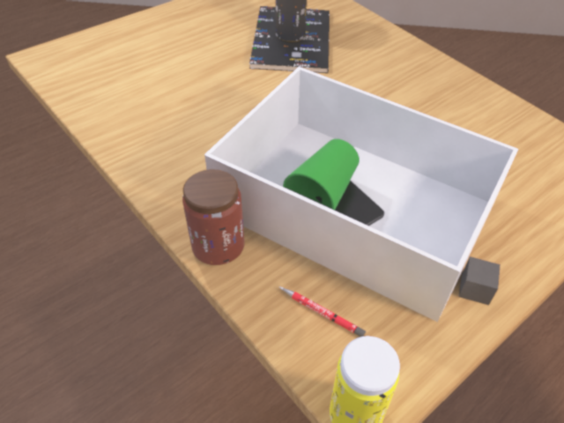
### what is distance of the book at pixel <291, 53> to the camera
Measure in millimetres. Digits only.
1131

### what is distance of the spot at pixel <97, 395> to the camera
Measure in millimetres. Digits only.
1622

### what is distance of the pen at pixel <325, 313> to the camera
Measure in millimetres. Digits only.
722

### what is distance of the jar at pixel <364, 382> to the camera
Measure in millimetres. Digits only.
522

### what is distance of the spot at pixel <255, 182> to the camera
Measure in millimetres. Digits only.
743

